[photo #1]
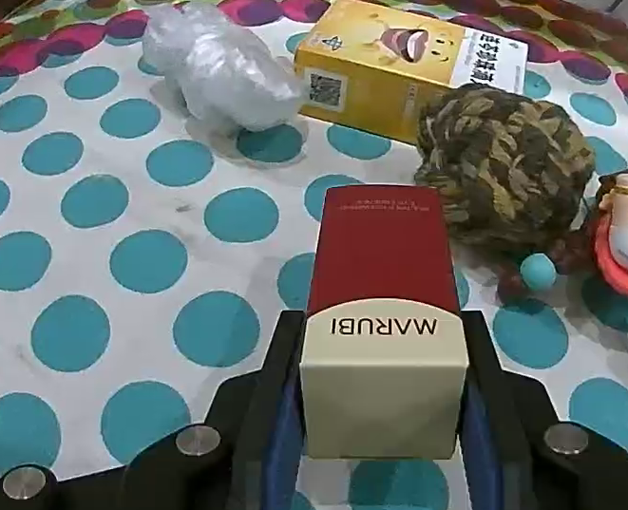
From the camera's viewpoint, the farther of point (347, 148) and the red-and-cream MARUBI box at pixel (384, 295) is point (347, 148).
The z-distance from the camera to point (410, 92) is twenty centimetres.
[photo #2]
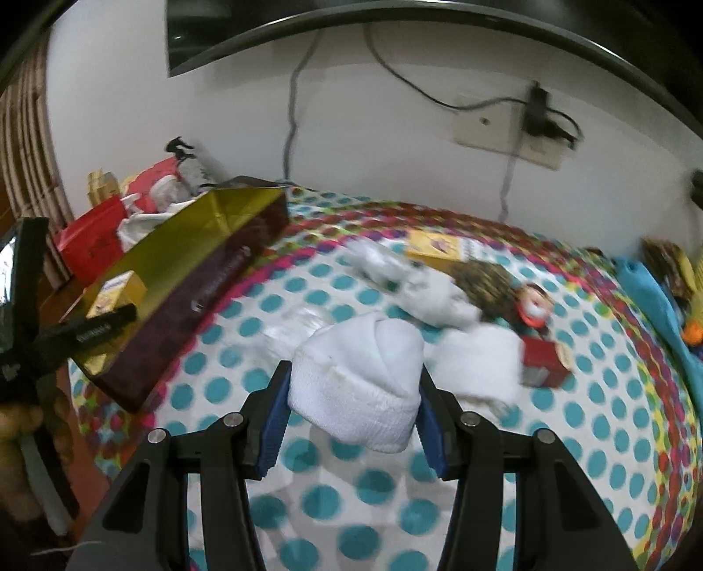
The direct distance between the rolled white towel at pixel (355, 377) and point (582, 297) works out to thirty-three centimetres.
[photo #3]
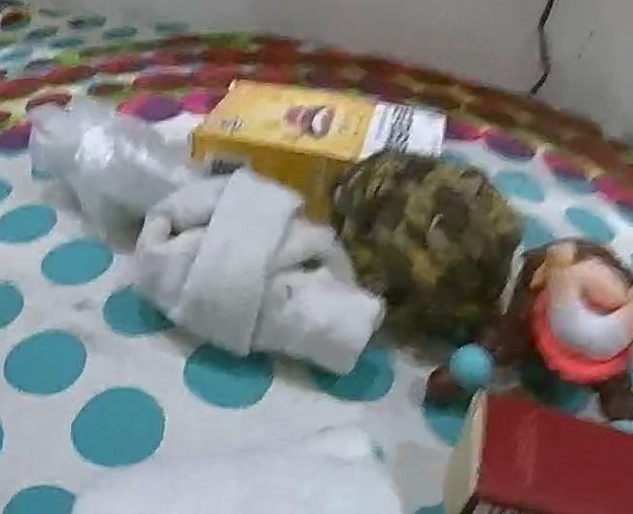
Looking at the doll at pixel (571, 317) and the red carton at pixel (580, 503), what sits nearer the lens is the red carton.
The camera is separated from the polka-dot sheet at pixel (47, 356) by sixteen centimetres.
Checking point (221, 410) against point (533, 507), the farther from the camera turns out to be point (221, 410).
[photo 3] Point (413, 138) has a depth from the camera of twenty-one centimetres.
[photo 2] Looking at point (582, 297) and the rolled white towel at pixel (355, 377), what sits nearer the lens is the rolled white towel at pixel (355, 377).
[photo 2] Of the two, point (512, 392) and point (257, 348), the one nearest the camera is point (512, 392).
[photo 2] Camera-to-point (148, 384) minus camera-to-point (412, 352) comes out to eight centimetres.
